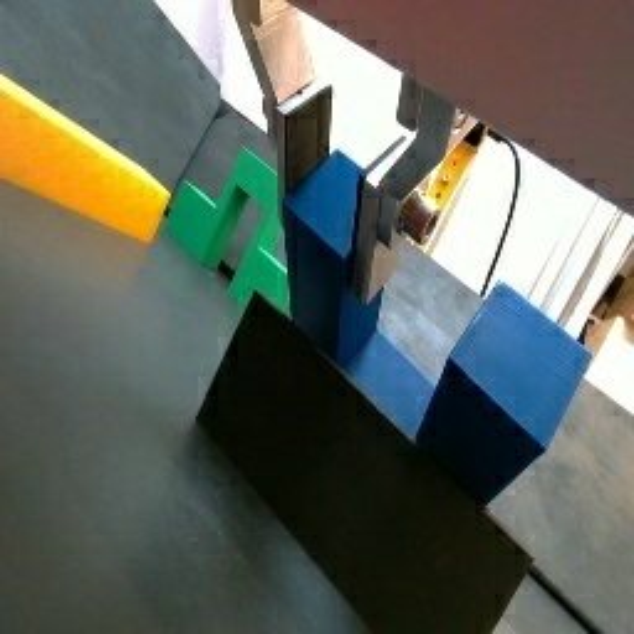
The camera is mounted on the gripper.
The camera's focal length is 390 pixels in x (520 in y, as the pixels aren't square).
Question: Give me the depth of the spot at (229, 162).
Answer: 54.0 centimetres

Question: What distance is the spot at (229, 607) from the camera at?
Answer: 10.0 centimetres

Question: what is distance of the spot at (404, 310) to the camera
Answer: 43.4 centimetres

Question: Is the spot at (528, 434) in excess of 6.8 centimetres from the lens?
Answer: yep

